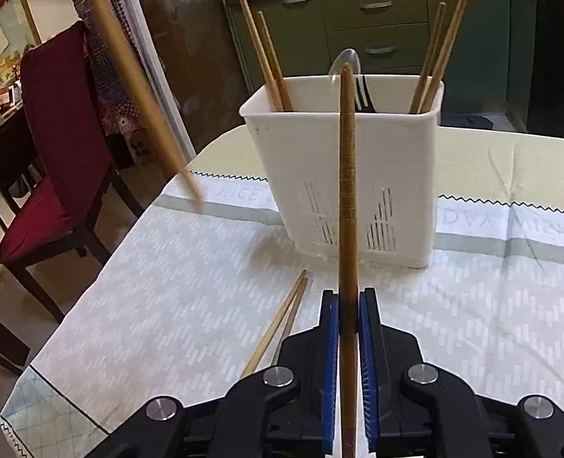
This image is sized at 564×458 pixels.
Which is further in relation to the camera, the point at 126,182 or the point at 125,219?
the point at 126,182

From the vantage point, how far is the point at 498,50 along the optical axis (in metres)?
1.406

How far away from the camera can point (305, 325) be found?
12.26 inches

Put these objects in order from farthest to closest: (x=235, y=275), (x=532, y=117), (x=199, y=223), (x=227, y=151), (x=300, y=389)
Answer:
(x=532, y=117) > (x=227, y=151) > (x=199, y=223) > (x=235, y=275) > (x=300, y=389)

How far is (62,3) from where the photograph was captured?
202.4cm

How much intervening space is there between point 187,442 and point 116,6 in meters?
1.328

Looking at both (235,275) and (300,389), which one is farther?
(235,275)

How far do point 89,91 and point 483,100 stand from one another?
1818 millimetres

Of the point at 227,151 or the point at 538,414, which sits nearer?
the point at 538,414

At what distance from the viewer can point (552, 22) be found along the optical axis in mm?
904

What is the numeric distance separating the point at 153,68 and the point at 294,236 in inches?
35.34

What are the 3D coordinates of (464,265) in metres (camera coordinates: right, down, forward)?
(0.162, 0.034, 0.305)

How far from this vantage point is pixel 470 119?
167.2 centimetres

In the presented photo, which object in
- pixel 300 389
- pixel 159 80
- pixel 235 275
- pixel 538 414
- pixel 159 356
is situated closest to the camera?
pixel 538 414

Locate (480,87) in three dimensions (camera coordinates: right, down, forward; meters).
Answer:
(0.971, -0.712, 1.577)

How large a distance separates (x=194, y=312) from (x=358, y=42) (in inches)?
61.54

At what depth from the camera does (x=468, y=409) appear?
65mm

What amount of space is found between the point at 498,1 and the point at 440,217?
1.548 meters

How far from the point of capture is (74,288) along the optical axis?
5.262ft

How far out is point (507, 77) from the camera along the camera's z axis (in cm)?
149.8

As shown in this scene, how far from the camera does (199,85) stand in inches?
51.86

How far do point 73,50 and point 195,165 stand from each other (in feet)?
2.989

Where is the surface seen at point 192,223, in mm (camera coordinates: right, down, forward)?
(-111, -6, 454)
